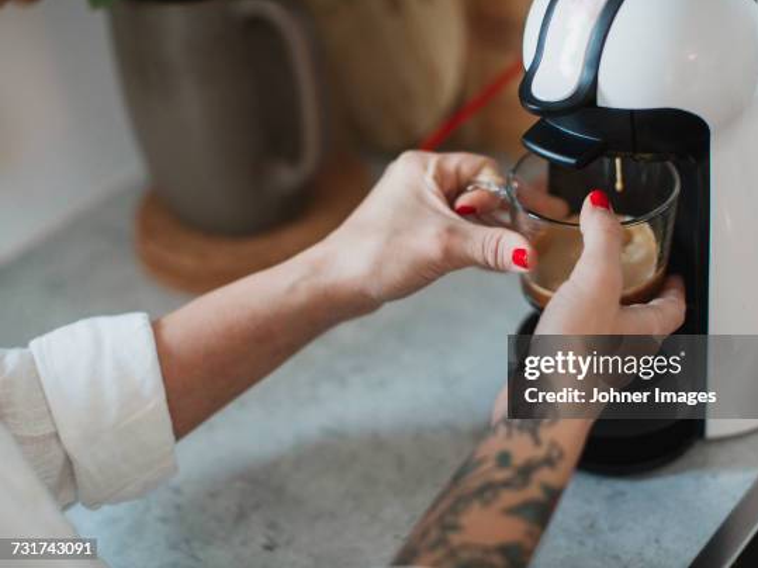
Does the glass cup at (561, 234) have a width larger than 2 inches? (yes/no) yes
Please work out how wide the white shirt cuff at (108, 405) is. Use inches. 2.3
